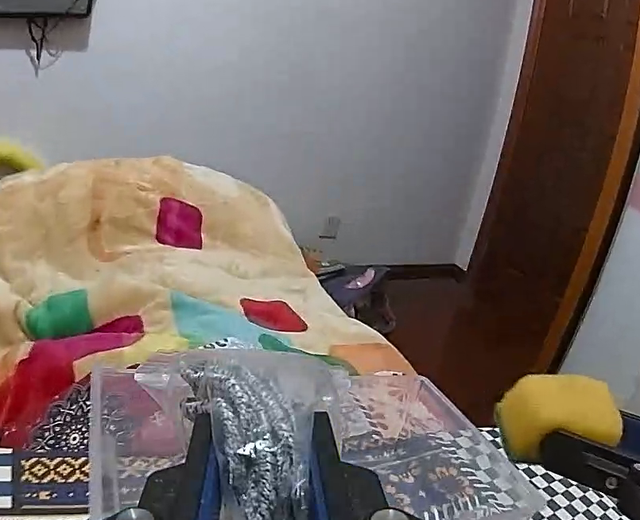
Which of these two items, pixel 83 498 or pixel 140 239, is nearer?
pixel 83 498

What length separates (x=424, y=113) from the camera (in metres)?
2.04

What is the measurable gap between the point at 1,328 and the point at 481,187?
7.401ft

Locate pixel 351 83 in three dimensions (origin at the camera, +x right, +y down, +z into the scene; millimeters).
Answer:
(133, -681, 1807)

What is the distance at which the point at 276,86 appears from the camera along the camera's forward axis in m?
1.66

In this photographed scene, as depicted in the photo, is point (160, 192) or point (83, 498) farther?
point (160, 192)

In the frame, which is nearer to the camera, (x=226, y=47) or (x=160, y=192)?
(x=160, y=192)

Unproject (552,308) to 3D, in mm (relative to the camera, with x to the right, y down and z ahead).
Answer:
(1047, 196, 2006)

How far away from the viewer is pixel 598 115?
1.77m

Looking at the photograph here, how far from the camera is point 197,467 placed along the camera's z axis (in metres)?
0.09

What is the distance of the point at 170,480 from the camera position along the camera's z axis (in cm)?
8.9

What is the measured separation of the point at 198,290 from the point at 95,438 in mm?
470

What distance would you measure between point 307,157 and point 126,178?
1128 millimetres

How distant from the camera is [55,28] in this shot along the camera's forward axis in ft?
3.95

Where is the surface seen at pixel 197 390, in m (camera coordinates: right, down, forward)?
(-0.033, 0.036, 0.128)

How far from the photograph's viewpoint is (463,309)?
2.29 meters

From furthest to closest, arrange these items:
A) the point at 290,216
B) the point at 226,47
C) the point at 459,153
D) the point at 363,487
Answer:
the point at 459,153, the point at 290,216, the point at 226,47, the point at 363,487

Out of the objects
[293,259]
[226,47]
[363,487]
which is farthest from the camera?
[226,47]

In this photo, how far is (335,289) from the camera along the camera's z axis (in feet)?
5.31

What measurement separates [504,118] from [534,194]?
0.41 meters

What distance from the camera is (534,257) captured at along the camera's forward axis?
2103mm

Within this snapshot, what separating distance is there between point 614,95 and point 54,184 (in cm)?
201.9

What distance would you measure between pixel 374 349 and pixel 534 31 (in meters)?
2.08
